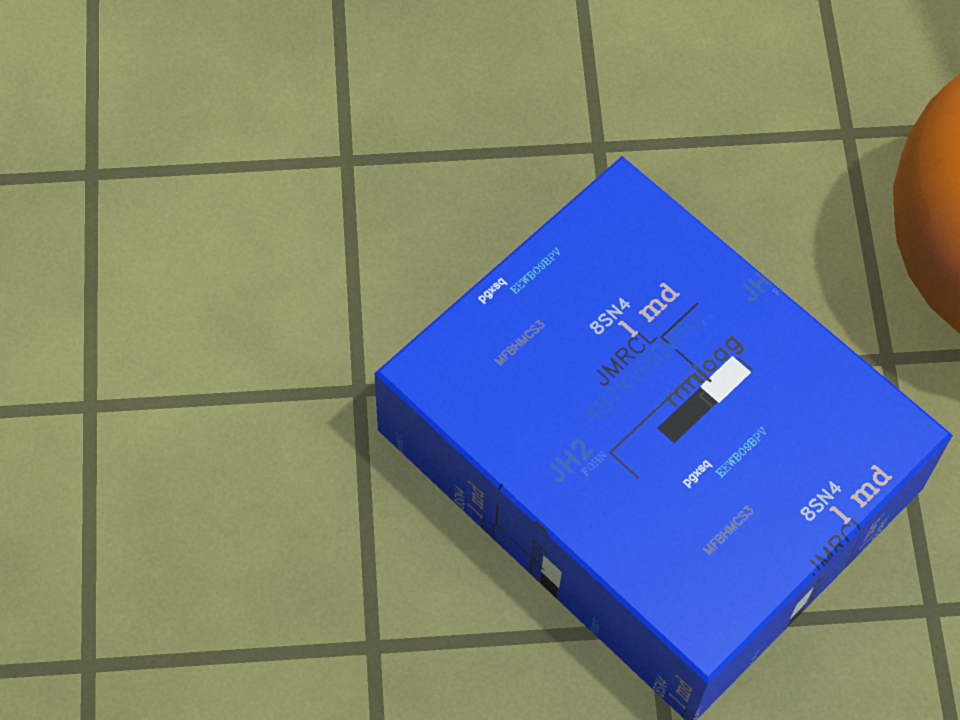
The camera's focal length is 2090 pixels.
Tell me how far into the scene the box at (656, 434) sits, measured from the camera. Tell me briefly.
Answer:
That's 39.2 centimetres.
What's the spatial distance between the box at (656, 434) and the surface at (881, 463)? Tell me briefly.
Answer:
About 4.2 centimetres, straight-line.
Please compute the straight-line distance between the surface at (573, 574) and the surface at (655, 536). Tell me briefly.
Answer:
Roughly 1.7 centimetres in a straight line.
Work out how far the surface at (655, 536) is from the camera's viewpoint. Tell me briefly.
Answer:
Maybe 38.3 centimetres.
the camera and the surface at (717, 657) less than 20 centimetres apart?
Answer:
Nope
